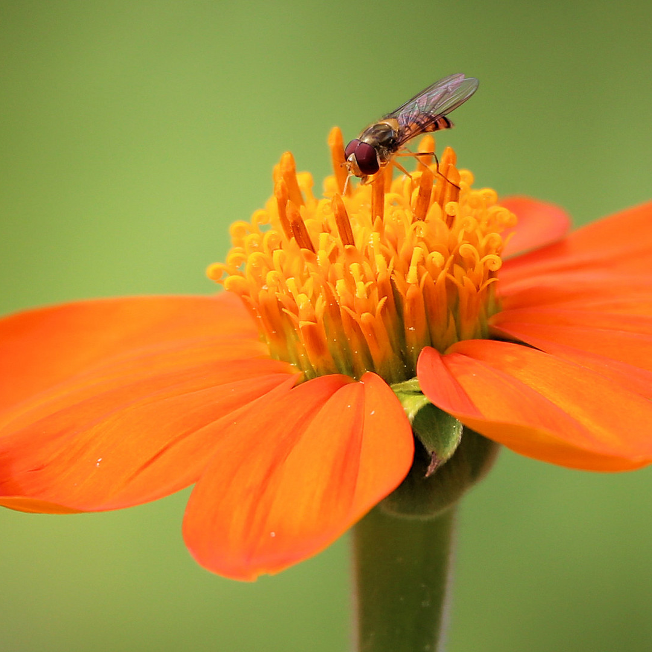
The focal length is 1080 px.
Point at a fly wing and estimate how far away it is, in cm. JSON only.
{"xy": [432, 107], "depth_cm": 8.1}
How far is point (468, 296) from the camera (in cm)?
6.8
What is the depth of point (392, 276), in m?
0.067
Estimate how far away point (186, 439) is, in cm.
5.9
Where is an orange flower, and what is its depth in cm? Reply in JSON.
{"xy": [381, 325], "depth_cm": 6.4}
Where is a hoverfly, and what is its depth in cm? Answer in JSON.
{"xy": [408, 124], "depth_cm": 7.9}
